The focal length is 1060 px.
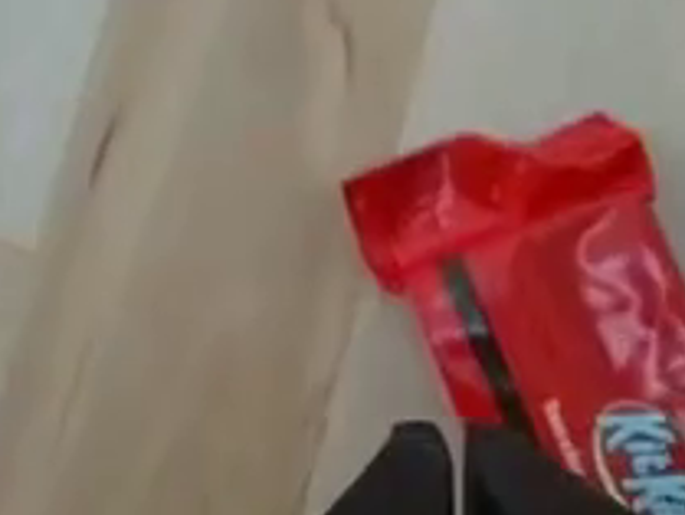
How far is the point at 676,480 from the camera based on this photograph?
121mm

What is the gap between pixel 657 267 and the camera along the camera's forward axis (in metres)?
0.126

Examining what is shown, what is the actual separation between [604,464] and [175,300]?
58mm

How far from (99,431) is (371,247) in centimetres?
4.3

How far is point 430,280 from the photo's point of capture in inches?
5.06

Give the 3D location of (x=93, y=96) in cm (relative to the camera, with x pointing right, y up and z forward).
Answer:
(-3.4, 2.2, 14.5)

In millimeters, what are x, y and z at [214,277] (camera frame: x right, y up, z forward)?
(-17, -3, 140)

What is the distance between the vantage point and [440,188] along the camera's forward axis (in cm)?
13.0

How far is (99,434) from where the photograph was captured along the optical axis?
0.138 meters

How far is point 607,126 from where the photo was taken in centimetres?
13.2

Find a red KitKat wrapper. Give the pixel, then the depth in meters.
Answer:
[617,421], 0.123 meters

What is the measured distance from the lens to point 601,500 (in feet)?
0.278

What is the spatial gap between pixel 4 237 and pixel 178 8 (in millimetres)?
39

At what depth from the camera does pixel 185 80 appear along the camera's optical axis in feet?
0.473
